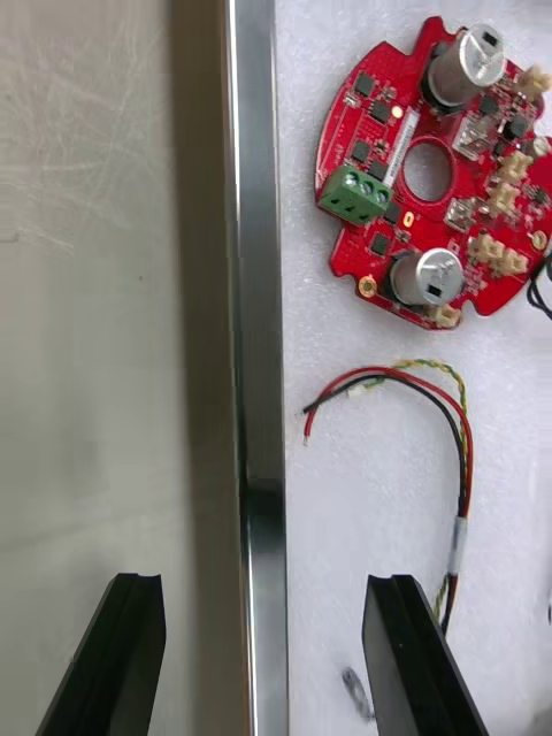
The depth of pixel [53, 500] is 11.5 centimetres.
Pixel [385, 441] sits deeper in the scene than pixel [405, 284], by 2.2 centimetres.
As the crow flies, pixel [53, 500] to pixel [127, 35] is 11.6 centimetres.
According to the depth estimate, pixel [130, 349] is 11.9 centimetres from the camera.
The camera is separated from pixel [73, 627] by 12.2 centimetres.
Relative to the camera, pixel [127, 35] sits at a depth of 10.8 centimetres.
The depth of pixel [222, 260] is 12.7 centimetres.
